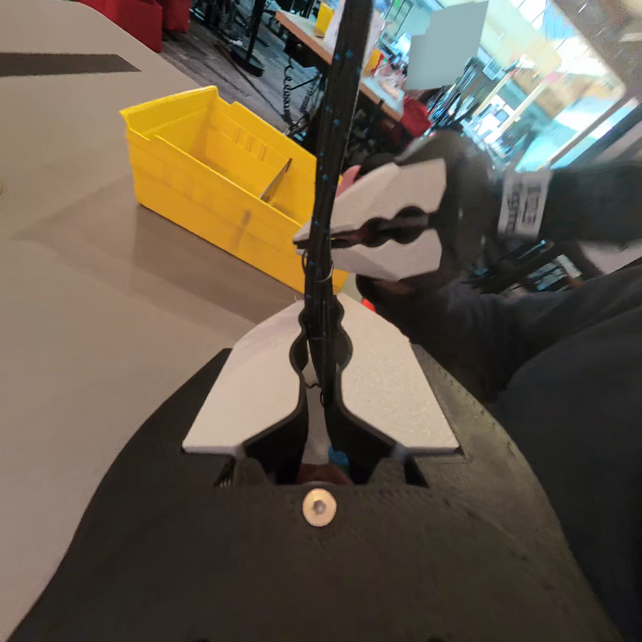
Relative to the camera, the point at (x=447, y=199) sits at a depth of 16.8 centimetres.
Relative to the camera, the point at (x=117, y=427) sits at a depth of 21.4 centimetres.
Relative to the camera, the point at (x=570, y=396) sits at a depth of 23.6 centimetres.
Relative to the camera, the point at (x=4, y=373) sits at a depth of 19.9 centimetres.
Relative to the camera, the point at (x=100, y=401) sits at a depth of 21.8 centimetres.
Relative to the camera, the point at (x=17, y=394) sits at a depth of 19.6 centimetres.
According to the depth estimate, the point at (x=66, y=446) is 19.4 centimetres from the camera.
